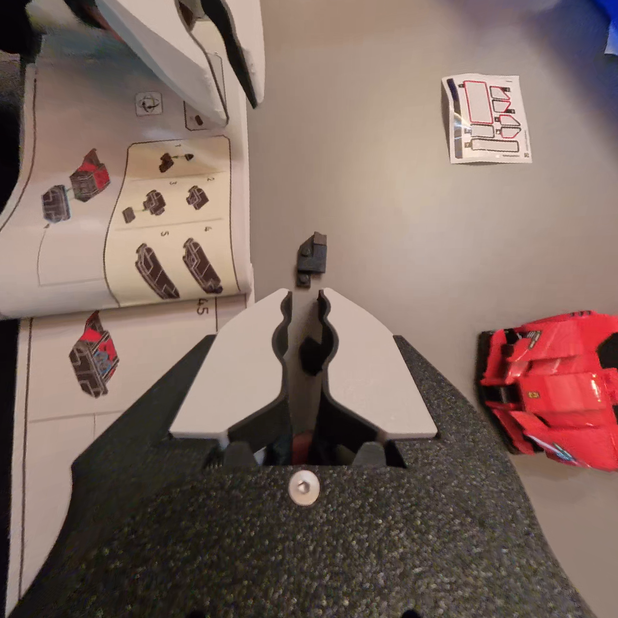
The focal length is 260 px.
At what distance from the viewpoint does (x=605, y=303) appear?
152 mm

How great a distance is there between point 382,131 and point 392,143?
0.034ft

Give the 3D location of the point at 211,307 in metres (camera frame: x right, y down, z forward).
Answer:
(-0.054, -0.001, 0.145)

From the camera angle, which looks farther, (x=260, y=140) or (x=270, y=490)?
(x=260, y=140)

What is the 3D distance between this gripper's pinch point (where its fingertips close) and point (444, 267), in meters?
0.085

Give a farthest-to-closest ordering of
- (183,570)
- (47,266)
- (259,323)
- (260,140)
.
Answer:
(260,140) > (47,266) > (259,323) > (183,570)

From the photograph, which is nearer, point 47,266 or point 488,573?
point 488,573

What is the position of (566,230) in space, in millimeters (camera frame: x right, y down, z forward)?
(158, -48, 159)

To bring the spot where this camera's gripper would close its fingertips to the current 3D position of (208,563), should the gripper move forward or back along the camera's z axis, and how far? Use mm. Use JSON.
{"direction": "back", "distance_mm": 103}

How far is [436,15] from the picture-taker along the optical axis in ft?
0.603

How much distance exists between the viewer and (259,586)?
0.039 m

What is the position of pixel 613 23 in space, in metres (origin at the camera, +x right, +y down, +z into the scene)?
(0.210, -0.197, 0.179)

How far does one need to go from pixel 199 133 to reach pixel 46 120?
0.310 ft

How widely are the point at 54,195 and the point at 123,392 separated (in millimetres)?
115

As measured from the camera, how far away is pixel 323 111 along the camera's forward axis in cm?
17.0

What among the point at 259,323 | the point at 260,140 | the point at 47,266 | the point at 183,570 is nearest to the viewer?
the point at 183,570

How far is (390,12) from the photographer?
0.184 m

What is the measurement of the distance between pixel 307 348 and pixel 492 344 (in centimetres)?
10.0

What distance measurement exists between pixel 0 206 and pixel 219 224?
133 mm

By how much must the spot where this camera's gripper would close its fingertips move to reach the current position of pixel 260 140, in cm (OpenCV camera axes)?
(-2.9, -9.9, 2.1)

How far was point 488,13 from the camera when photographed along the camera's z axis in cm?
18.5

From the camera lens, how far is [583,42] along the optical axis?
181 mm

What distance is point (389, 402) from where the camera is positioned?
71 mm

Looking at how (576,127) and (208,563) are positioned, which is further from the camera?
(576,127)

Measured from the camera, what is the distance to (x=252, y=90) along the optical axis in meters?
0.130

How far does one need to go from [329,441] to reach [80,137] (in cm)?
23.1

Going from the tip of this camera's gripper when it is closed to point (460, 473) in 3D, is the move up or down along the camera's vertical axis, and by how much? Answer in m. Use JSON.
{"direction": "down", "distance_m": 0.044}
